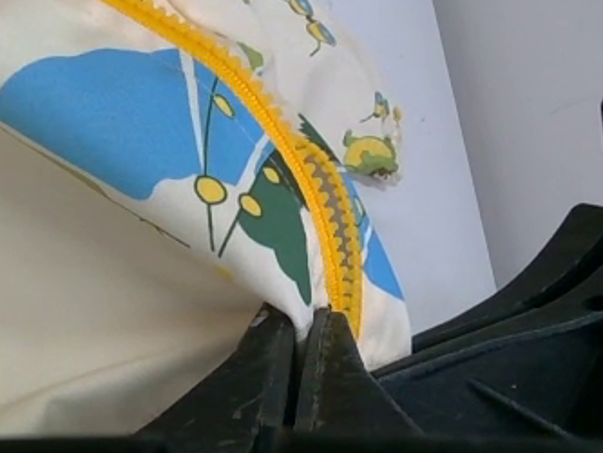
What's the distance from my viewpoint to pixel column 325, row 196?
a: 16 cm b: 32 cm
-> a
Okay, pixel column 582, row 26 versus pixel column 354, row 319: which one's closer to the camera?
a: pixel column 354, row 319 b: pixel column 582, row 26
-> a
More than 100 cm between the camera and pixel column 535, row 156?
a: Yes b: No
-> b
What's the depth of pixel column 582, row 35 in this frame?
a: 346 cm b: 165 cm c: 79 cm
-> c
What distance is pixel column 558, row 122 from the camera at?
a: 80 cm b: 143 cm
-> a
